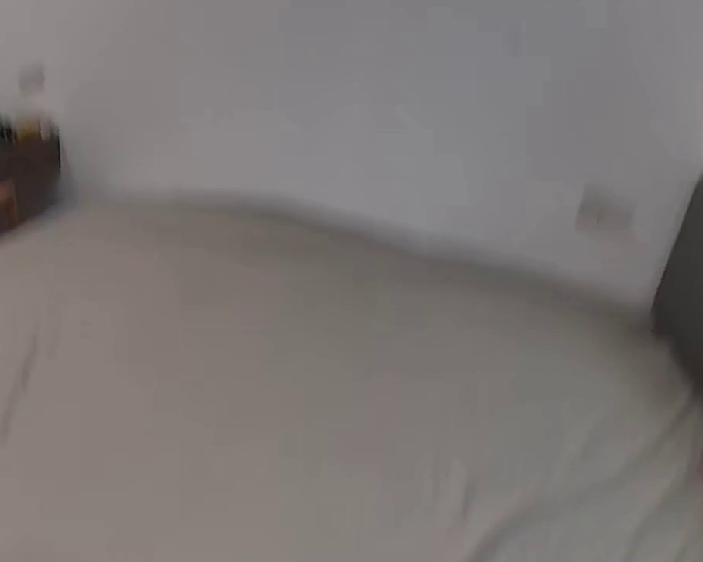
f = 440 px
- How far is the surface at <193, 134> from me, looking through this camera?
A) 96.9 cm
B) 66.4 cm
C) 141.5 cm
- C
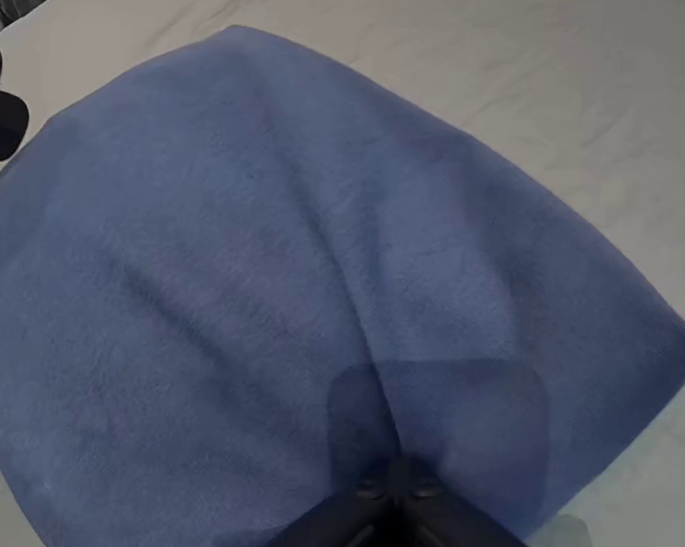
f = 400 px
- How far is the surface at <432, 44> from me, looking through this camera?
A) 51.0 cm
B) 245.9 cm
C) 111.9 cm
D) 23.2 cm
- D
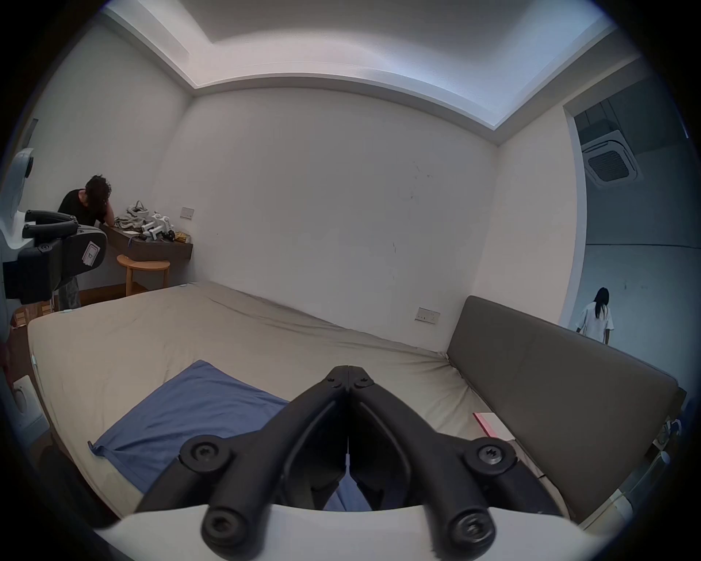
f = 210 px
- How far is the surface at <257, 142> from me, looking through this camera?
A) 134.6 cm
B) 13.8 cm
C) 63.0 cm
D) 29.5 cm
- A
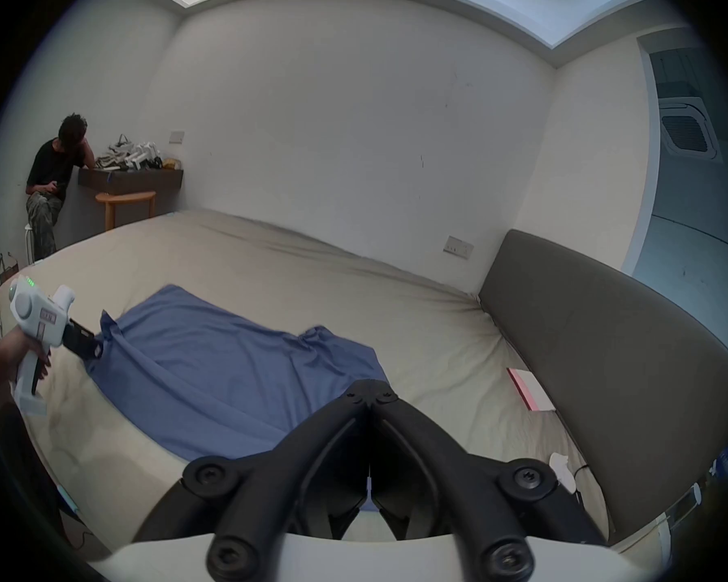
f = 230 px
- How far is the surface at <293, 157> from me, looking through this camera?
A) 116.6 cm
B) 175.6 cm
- A
